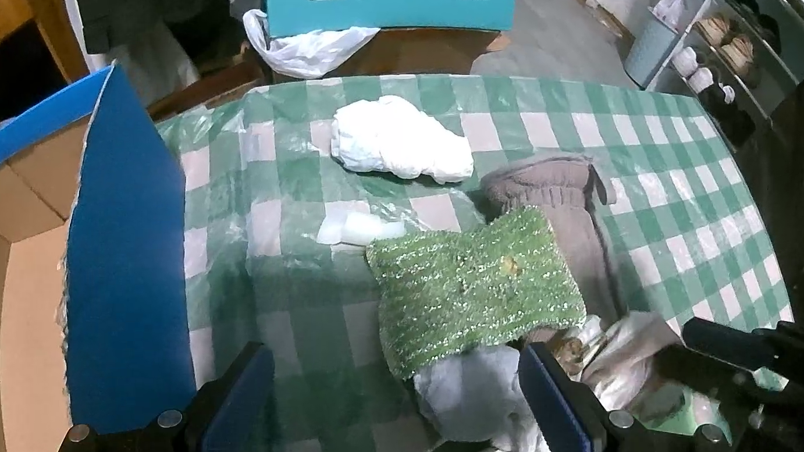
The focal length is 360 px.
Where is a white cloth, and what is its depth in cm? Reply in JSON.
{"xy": [397, 141], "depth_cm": 21.7}
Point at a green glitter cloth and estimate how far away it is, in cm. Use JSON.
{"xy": [467, 275], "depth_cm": 18.3}
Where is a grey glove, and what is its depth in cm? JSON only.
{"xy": [566, 199], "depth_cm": 20.2}
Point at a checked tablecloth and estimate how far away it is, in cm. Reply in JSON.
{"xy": [659, 182], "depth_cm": 29.0}
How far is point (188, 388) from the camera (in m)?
0.157
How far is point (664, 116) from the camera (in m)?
0.320
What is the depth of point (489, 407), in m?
0.146
